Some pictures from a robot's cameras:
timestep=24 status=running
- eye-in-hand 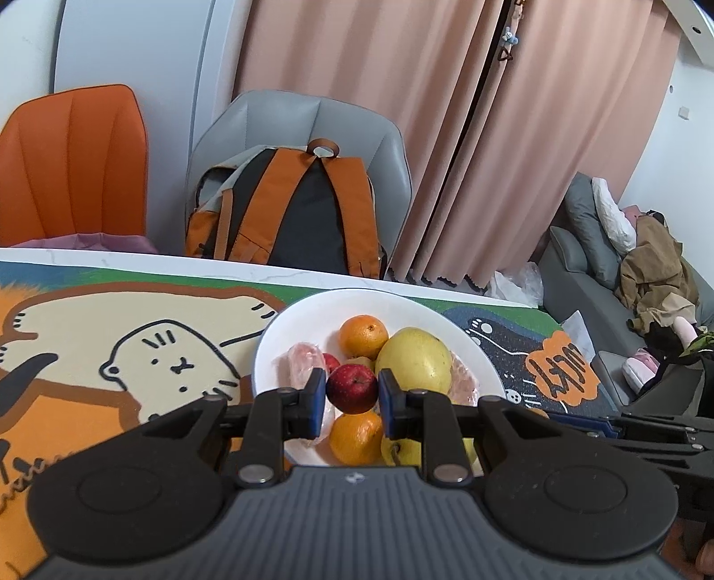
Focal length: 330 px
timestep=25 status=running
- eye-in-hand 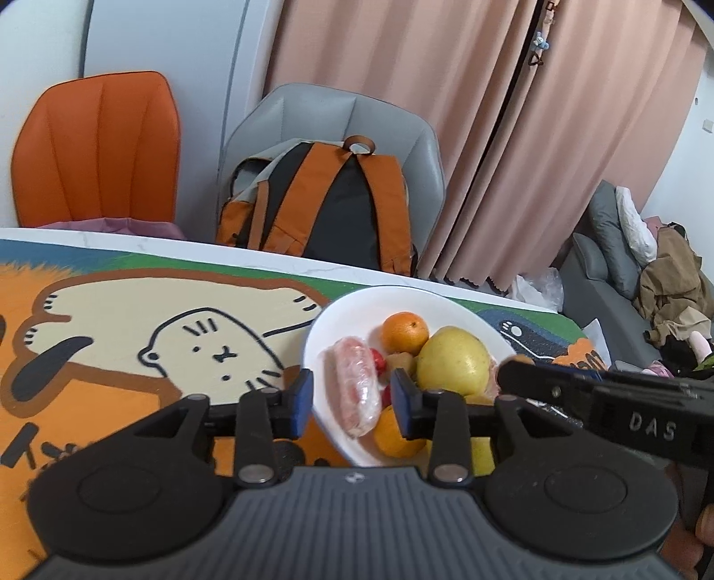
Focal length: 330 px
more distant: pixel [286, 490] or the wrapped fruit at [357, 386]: The wrapped fruit at [357, 386].
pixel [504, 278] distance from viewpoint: 190 cm.
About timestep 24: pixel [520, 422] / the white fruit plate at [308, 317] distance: 22 cm.
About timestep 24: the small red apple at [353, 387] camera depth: 14 cm.
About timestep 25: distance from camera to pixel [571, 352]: 40 cm.
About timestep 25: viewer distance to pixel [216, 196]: 91 cm.
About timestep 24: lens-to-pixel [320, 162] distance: 63 cm.
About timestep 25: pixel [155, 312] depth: 27 cm.
